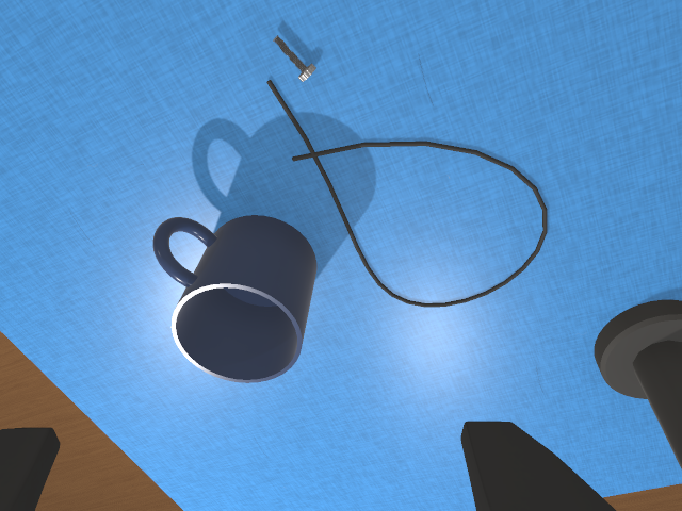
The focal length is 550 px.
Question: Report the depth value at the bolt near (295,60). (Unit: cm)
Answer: Somewhere near 33.0 cm.

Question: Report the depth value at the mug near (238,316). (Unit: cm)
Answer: Somewhere near 42.7 cm.

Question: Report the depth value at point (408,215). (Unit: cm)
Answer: Somewhere near 39.1 cm.

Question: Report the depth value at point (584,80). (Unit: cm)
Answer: Somewhere near 33.1 cm.

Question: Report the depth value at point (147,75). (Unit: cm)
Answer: Somewhere near 35.0 cm.

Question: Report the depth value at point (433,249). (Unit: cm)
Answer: Somewhere near 40.6 cm.

